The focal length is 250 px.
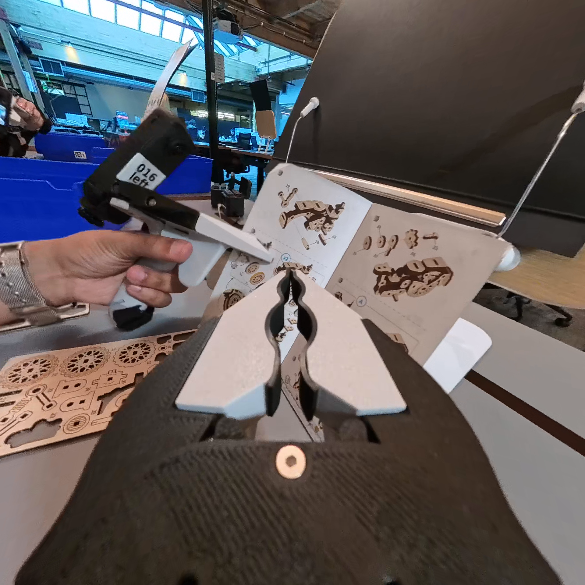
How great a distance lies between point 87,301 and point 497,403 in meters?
0.38

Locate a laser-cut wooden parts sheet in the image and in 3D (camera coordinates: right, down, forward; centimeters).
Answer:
(63, 389), at (-17.5, 7.4, 18.7)

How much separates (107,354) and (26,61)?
793.7 cm

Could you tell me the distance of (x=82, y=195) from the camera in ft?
1.13

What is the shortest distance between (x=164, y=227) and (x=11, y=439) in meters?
0.17

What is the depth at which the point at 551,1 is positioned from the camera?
14.0cm

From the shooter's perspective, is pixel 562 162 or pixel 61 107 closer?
pixel 562 162

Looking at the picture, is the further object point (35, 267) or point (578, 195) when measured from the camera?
point (35, 267)

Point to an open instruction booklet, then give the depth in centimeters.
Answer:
(364, 253), 17.8 centimeters

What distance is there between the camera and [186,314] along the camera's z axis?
0.918 feet

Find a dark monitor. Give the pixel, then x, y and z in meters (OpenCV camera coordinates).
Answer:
[443, 95], at (0.106, -0.138, 0.172)

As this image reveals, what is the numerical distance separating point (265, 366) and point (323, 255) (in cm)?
13.2

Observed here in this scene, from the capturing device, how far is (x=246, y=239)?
0.19 meters

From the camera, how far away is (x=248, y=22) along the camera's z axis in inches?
189.25

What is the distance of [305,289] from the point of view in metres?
0.11

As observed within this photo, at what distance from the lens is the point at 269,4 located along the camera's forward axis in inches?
186.32

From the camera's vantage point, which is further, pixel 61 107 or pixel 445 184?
pixel 61 107

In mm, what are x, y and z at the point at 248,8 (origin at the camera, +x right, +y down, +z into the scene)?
(-819, -5290, 4565)

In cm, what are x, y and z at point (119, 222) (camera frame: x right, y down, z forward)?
(-17.5, -7.0, 24.8)

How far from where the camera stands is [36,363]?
20.4 centimetres
